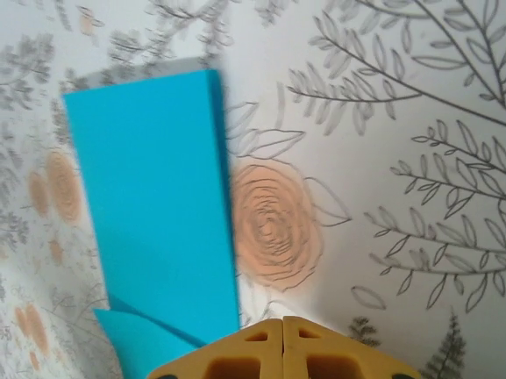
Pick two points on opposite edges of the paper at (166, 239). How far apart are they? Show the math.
Physical span ~ 9.9 cm
Edge pixels: (141, 81), (181, 331)
Apparent span = sqrt((181 - 141)**2 + (331 - 81)**2) = 253 px
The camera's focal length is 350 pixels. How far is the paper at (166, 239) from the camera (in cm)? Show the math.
Depth = focal length * physical span / apparent span = 350 * 9.9 / 253 = 13.7 cm
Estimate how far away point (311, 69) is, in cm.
8.4
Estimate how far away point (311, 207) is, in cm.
9.2
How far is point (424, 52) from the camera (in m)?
0.068
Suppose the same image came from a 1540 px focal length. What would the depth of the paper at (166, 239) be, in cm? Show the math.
Depth = focal length * physical span / apparent span = 1540 * 9.9 / 253 = 60.3 cm
